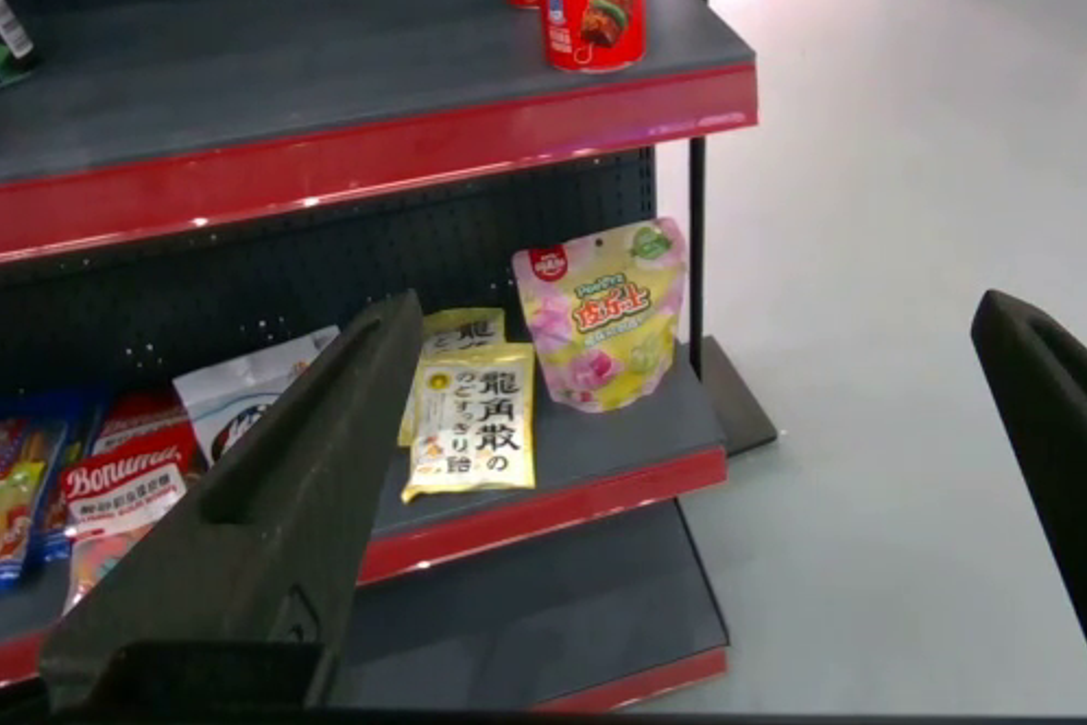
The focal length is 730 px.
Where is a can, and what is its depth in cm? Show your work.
Pixel: (577, 33)
Endpoints: (542, 9), (644, 9)
Size in pixels = 644 − 542 = 102 px
Physical size ≈ 6.3 cm
Distance = focal length × physical size / size in pixels = 730 × 6.3 / 102 = 45.1 cm
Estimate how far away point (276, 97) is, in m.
0.450
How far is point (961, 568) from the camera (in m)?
1.319
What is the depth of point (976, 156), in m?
2.260
